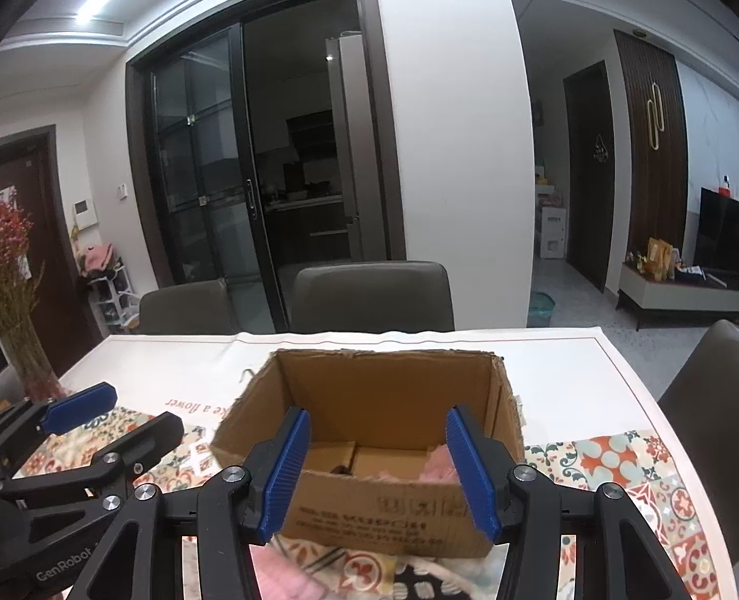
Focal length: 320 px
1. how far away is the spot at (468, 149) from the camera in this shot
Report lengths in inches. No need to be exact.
approximately 47 inches
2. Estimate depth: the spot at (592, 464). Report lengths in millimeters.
approximately 280 millimeters
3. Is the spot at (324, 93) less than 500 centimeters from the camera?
yes
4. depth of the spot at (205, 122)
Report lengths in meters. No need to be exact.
approximately 1.38 meters
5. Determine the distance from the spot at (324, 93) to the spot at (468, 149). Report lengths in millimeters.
approximately 2584 millimeters
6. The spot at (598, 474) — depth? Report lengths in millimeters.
approximately 262 millimeters
